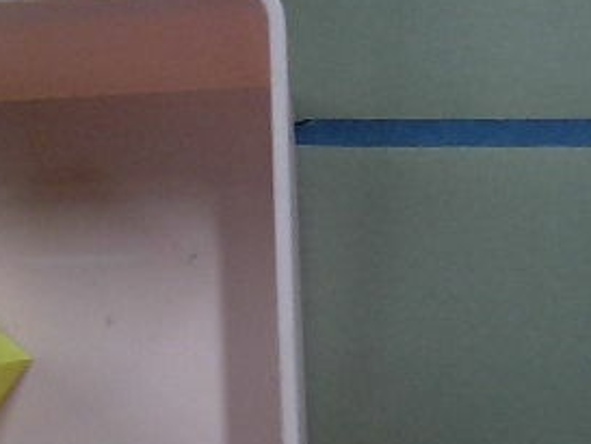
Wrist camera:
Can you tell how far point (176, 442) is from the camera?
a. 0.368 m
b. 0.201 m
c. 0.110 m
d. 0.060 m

a

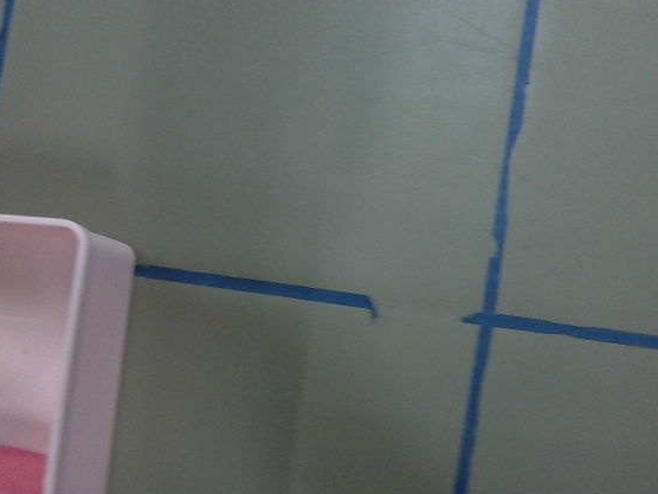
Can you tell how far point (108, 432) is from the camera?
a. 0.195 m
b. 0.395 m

b

